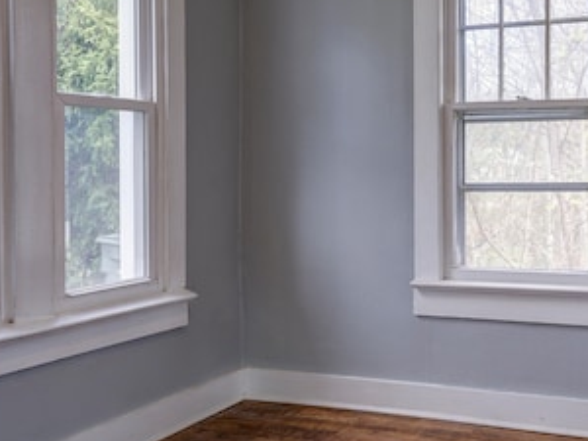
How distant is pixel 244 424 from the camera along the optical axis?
12.7ft

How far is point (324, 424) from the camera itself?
12.5 ft

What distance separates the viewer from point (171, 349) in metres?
3.78

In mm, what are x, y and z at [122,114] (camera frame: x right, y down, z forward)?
(-702, -440, 3498)

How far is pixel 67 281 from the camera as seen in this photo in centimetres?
325

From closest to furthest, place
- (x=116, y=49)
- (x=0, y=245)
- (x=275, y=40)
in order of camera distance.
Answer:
(x=0, y=245) → (x=116, y=49) → (x=275, y=40)

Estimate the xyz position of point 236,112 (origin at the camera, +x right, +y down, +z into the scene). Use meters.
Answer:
(-0.29, -0.55, 4.22)

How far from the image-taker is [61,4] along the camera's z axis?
319 centimetres

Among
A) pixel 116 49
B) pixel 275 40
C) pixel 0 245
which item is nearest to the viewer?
pixel 0 245

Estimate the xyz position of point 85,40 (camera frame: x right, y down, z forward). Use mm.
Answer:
(-807, -705, 3301)

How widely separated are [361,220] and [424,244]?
0.35 m

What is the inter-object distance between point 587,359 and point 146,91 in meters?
2.23

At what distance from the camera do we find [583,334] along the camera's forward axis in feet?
11.5

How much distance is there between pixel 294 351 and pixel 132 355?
0.95 meters

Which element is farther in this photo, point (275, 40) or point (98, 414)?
point (275, 40)

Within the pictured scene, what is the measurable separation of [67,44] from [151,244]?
92cm

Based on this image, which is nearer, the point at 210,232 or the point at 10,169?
the point at 10,169

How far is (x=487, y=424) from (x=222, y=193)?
5.49 ft

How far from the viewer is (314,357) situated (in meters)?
4.15

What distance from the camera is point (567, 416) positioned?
11.7ft

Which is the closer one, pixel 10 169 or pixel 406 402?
pixel 10 169

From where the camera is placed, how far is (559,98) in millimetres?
3509

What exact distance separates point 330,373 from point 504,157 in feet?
4.47
